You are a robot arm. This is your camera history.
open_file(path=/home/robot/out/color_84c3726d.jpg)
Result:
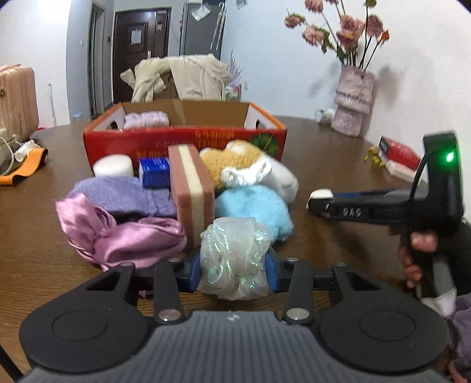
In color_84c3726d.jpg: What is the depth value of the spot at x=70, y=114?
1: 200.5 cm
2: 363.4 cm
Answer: 1: 200.5 cm
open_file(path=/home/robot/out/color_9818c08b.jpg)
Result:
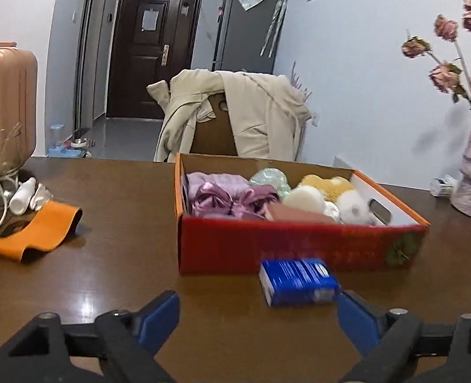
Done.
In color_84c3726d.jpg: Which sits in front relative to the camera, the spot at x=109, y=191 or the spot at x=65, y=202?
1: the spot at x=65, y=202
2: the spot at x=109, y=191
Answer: 1: the spot at x=65, y=202
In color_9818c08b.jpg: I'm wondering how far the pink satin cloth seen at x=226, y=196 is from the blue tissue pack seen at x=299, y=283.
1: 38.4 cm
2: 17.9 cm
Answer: 2: 17.9 cm
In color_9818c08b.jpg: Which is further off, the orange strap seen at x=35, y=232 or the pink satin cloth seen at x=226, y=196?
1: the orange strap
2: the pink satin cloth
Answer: 2: the pink satin cloth
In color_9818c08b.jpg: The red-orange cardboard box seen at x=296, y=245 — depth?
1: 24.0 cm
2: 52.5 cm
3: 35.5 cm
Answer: 3: 35.5 cm
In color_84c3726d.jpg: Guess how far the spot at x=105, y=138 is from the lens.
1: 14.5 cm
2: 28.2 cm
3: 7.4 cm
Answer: 2: 28.2 cm
